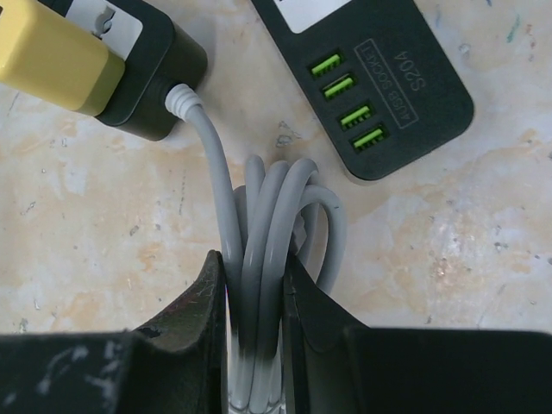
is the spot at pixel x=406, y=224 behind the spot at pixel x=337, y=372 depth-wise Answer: yes
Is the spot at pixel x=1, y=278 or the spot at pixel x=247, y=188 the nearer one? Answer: The spot at pixel x=247, y=188 is closer.
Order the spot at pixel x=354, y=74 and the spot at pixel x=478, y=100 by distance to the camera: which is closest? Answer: The spot at pixel x=354, y=74.
